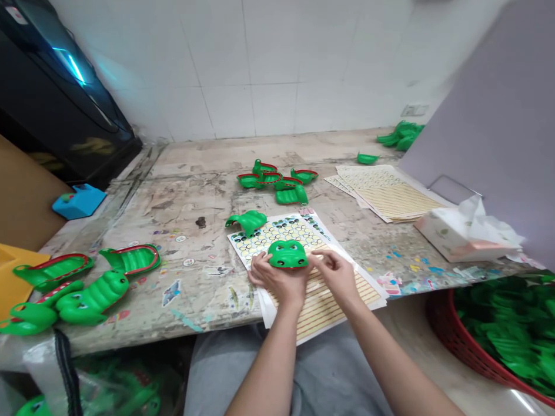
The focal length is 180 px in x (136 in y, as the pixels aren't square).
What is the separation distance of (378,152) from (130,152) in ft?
4.18

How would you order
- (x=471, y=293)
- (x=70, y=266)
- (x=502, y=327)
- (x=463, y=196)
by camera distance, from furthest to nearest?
1. (x=471, y=293)
2. (x=502, y=327)
3. (x=463, y=196)
4. (x=70, y=266)

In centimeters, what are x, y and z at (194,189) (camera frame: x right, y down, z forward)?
(-31.8, -9.5, 69.0)

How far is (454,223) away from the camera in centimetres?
43.2

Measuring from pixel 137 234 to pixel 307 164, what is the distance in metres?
0.73

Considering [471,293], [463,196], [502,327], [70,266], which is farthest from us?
[471,293]

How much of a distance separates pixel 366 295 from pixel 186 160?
3.252 feet

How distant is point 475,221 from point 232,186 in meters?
0.67

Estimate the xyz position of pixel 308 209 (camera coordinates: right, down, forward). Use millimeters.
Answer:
(90, 7, 560)

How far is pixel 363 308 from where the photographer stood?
283mm

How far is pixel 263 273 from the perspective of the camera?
36.1 centimetres

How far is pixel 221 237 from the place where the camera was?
0.49 meters

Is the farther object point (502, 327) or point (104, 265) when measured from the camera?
point (502, 327)

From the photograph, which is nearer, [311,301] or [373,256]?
[311,301]

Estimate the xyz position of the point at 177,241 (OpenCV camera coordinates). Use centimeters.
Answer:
(-27.0, 12.0, 48.0)

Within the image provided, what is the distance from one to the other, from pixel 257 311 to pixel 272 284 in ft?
0.23

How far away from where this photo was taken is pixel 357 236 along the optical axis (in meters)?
0.50

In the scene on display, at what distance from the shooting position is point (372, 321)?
0.27 meters

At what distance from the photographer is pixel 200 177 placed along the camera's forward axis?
0.76 m

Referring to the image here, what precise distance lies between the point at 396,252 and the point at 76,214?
92.7 centimetres

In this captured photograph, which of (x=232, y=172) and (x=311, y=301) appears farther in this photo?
(x=232, y=172)

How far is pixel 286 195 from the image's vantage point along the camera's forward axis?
0.60 meters

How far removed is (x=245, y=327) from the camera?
0.42 meters
